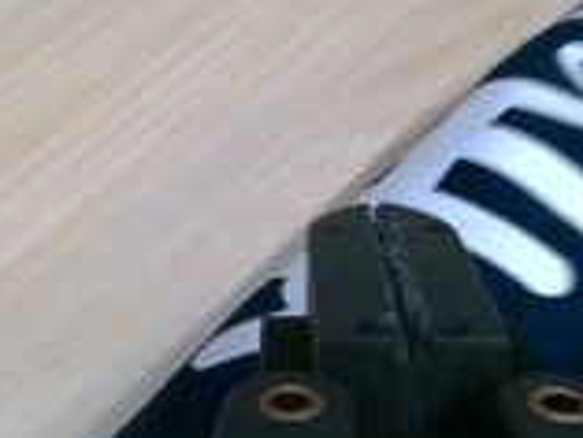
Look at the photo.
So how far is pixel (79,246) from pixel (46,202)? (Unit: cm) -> 1.7 centimeters
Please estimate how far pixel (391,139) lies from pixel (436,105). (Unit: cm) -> 2.0 centimeters
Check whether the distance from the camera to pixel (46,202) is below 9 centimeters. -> nope
